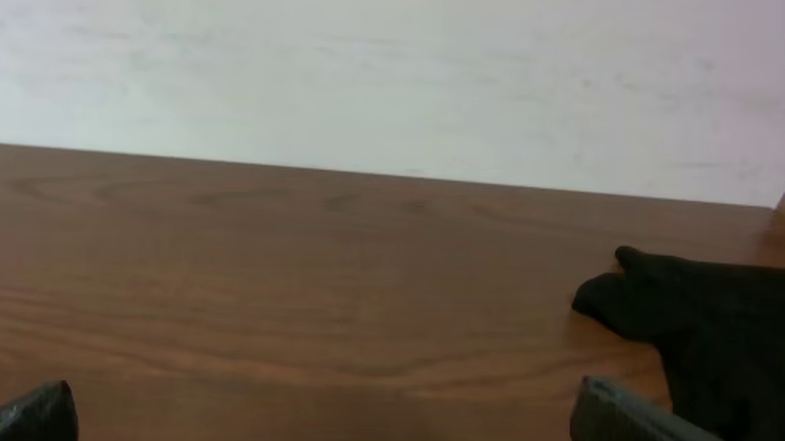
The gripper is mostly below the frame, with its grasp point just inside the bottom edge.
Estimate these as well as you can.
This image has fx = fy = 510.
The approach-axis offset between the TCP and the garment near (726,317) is 24.7 centimeters.
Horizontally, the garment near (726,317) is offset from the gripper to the right.
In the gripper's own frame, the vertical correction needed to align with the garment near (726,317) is 14.1 centimeters down.
